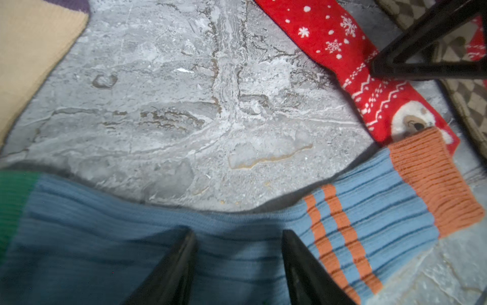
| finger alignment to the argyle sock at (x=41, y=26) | 12.8 centimetres left, 10.3 centimetres up |
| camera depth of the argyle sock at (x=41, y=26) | 10.9 centimetres |
